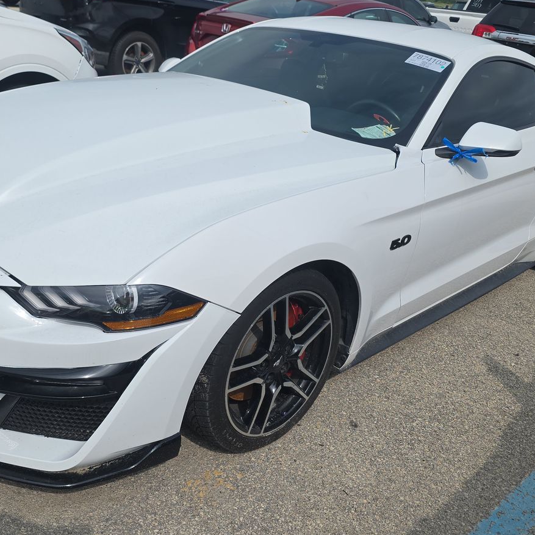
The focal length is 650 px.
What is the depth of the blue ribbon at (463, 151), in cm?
244.9
